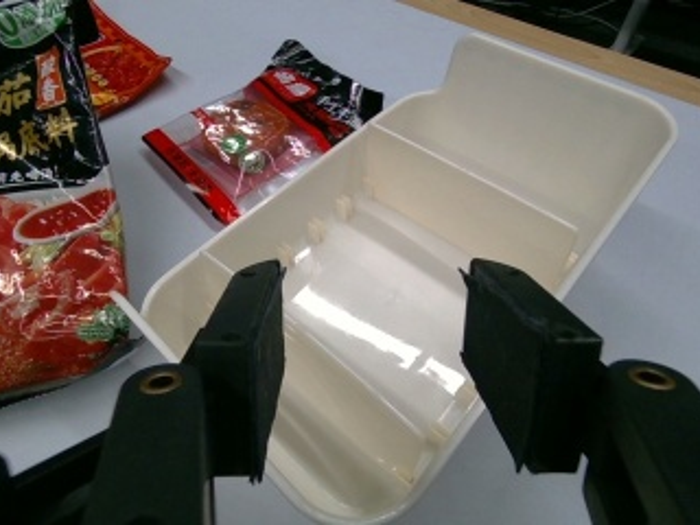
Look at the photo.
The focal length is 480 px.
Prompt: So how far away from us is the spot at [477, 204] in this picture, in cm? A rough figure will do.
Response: 25 cm.

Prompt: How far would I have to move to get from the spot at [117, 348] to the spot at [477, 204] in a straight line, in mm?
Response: 196 mm.

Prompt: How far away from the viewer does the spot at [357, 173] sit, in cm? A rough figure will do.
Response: 29 cm.

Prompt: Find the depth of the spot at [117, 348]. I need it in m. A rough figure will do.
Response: 0.23 m.

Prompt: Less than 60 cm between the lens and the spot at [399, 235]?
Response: Yes.

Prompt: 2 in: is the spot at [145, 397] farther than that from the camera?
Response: Yes.

